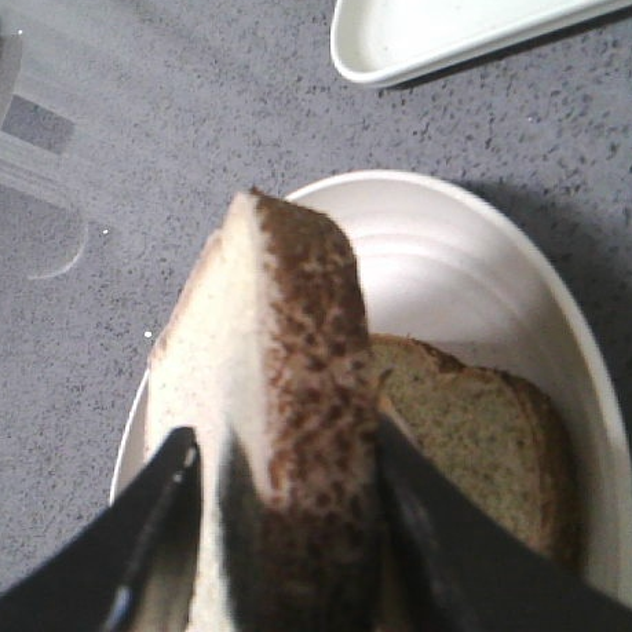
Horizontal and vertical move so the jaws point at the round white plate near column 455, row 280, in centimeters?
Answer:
right: 4.6, up: 0.8
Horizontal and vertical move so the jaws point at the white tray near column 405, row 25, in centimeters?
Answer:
right: 4.4, up: 7.2
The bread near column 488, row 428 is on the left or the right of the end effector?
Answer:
right
